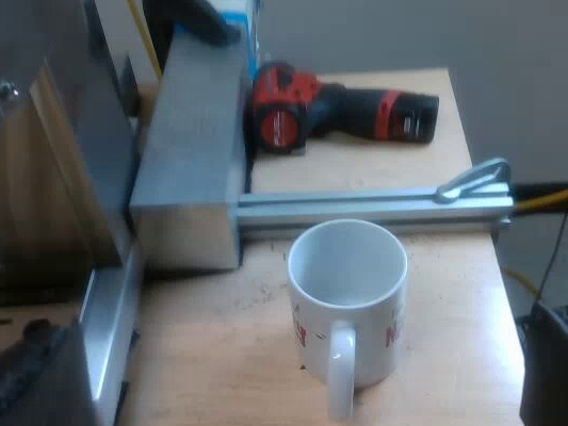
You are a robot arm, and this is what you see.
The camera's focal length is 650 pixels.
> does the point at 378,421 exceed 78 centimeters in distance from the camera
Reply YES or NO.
NO
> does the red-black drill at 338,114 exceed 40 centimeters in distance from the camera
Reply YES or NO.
YES
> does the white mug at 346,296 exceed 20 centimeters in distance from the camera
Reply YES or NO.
YES
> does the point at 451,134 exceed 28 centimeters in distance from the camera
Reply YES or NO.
YES
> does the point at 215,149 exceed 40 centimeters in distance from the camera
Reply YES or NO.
YES
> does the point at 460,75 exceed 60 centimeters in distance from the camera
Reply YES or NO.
YES
